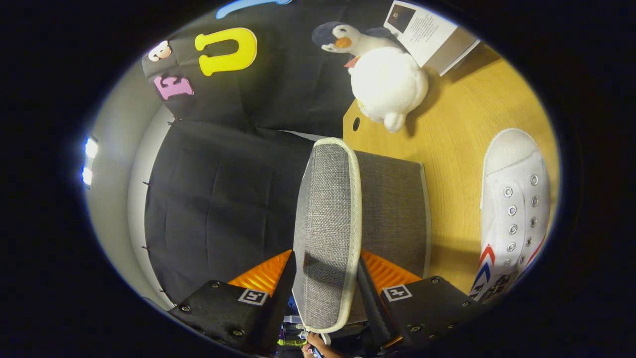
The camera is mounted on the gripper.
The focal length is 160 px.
Comparing the spot at pixel (224,270) with the plush penguin at (384,75), the nearer to the camera is the plush penguin at (384,75).
Of the desk at (457,144) and the spot at pixel (318,227), the one farther from the camera is the desk at (457,144).
Seen from the camera, the spot at pixel (441,142) lies at a depth of nineteen centimetres.
